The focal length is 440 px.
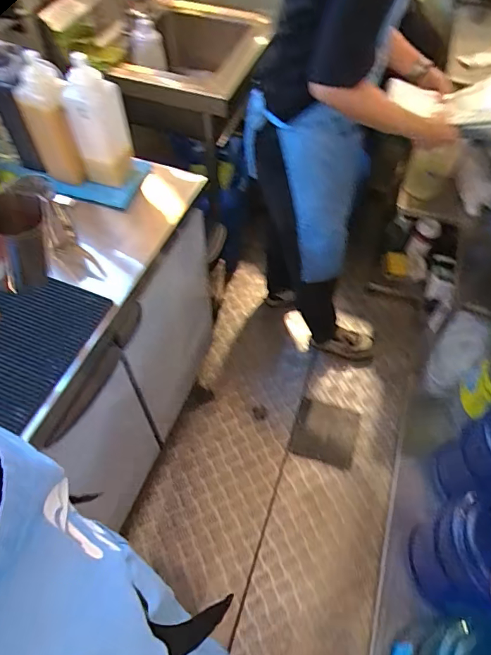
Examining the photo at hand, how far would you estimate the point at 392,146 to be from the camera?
1917 millimetres

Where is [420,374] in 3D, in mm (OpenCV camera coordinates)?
(639, 172, 1607)

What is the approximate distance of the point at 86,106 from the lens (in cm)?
78.0

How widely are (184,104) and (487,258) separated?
41.52 inches

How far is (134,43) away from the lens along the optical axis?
3.939 feet

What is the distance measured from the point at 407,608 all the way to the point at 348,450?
1.509ft

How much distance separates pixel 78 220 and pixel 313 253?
23.93 inches

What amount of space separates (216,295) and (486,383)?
2.807 feet

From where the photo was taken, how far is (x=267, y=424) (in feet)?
4.946

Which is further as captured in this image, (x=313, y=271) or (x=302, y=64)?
(x=313, y=271)

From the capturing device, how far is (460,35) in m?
1.296

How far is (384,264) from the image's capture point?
1.788m

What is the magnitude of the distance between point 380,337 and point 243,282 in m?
0.588

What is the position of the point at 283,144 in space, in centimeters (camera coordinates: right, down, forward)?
(9.0, -43.1, 105.4)

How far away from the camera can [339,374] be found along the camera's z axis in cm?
160.9

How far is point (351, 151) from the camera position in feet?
3.562

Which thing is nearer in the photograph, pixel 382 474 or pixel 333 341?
pixel 382 474

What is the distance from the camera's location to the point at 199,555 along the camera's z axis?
1.261 metres

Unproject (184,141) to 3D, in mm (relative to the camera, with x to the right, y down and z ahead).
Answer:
(-209, -636, 1537)

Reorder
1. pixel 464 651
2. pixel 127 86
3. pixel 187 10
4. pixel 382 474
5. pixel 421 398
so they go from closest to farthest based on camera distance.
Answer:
1. pixel 464 651
2. pixel 127 86
3. pixel 187 10
4. pixel 382 474
5. pixel 421 398

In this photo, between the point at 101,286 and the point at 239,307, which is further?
the point at 239,307

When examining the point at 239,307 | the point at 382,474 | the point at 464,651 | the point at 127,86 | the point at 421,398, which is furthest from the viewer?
the point at 239,307

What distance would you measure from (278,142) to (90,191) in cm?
44.0
